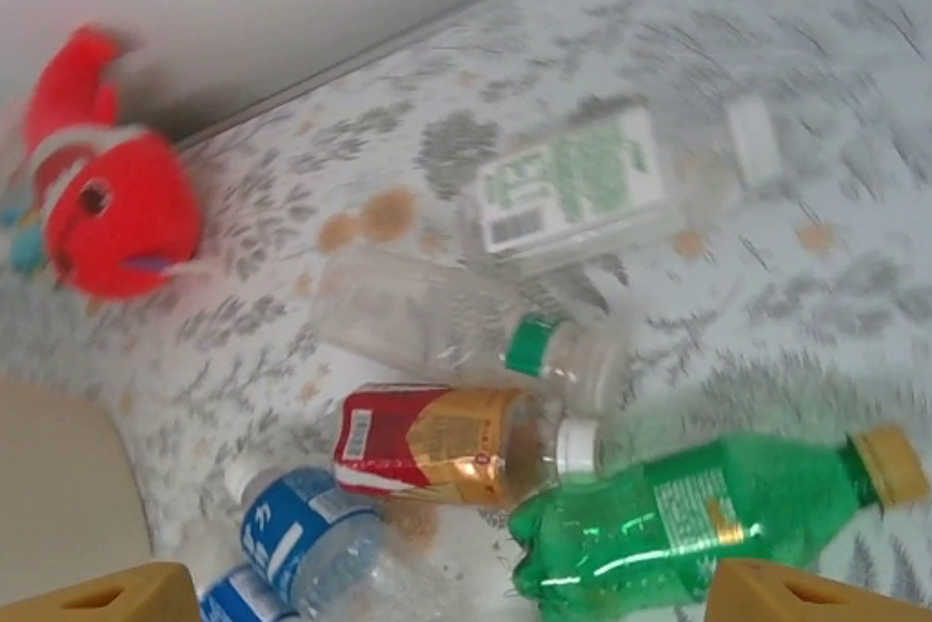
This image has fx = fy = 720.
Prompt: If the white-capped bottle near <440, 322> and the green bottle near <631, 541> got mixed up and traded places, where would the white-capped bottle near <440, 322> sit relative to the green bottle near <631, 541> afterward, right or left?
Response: right

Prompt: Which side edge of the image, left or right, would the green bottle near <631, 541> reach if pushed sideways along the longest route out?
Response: left

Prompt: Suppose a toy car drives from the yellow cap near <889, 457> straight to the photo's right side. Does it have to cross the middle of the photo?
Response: no

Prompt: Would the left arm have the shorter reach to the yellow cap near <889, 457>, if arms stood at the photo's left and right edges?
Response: no

